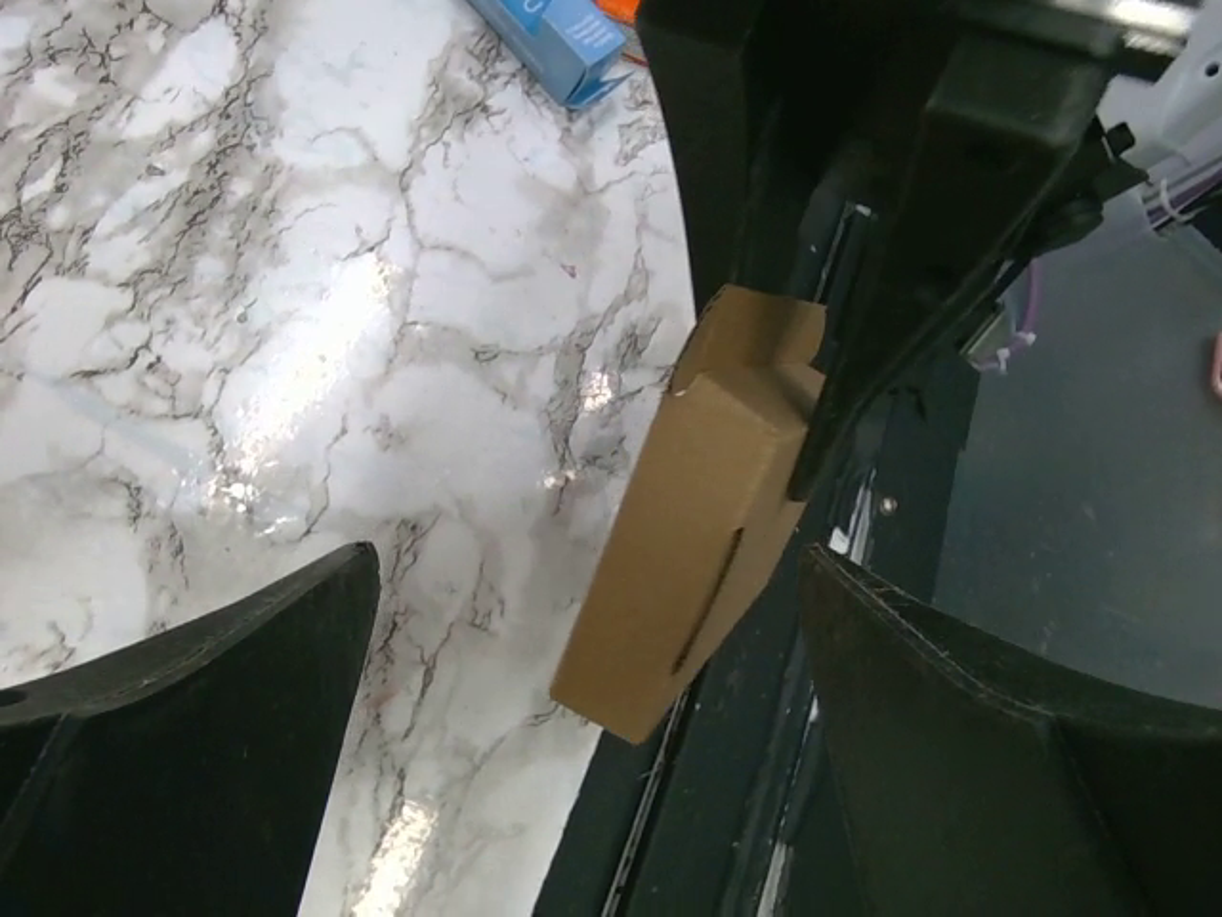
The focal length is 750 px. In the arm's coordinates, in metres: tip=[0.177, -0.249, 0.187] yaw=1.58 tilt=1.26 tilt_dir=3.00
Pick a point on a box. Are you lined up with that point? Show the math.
Box: at (566, 42)
Spot straight below the gripper: (416, 650)
Gap right in the image: about 0.041 m
Gap up in the image: about 0.299 m
Image right, in the arm's axes = (cos(yaw), sin(yaw)) = (cos(1.58), sin(1.58)) = (-0.009, 1.000)
Image up, in the arm's axes = (-sin(yaw), cos(yaw)) = (-1.000, -0.009)
Move = gap right * image right + gap up * image up = 0.041 * (-0.009, 1.000) + 0.299 * (-1.000, -0.009) = (-0.299, 0.038) m
Goal = tip + move = (0.177, -0.249) + (-0.299, 0.038) = (-0.122, -0.211) m
Length of the move = sqrt((-0.299)^2 + 0.038^2) = 0.301 m
Lined up (within 0.02 m)? 0.301 >= 0.02, so no
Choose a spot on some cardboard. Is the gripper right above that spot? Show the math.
Cardboard: at (707, 520)
Spot straight below the gripper: (416, 650)
Gap right in the image: about 0.028 m
Gap up in the image: about 0.011 m
Image right, in the arm's axes = (cos(yaw), sin(yaw)) = (cos(1.58), sin(1.58)) = (-0.009, 1.000)
Image up, in the arm's axes = (-sin(yaw), cos(yaw)) = (-1.000, -0.009)
Move = gap right * image right + gap up * image up = 0.028 * (-0.009, 1.000) + 0.011 * (-1.000, -0.009) = (-0.011, 0.028) m
Goal = tip + move = (0.177, -0.249) + (-0.011, 0.028) = (0.166, -0.221) m
Length of the move = sqrt((-0.011)^2 + 0.028^2) = 0.030 m
Lined up (within 0.02 m)? 0.030 >= 0.02, so no
